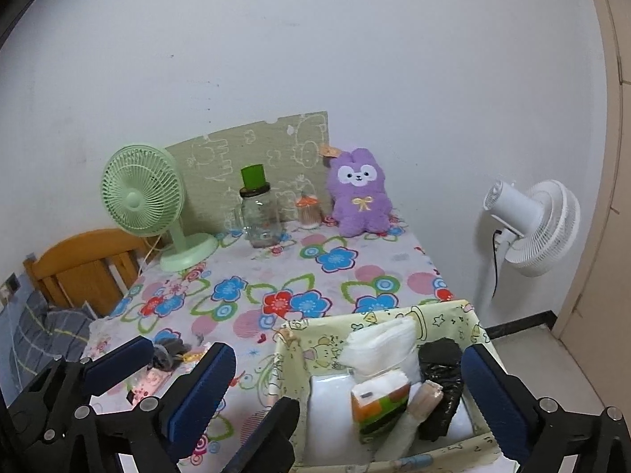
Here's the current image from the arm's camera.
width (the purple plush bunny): 12.2cm.
